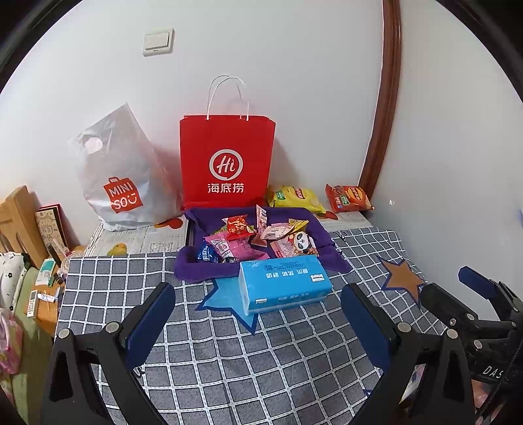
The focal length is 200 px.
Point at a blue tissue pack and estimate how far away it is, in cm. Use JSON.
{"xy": [277, 283], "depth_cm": 32.8}
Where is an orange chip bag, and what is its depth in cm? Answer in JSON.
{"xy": [344, 198], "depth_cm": 67.9}
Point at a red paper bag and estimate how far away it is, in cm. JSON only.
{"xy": [226, 152], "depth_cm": 46.5}
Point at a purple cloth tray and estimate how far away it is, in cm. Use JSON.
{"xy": [189, 269], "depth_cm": 36.5}
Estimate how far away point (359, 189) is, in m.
0.718
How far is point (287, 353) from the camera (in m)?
0.275
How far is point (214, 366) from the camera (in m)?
0.245
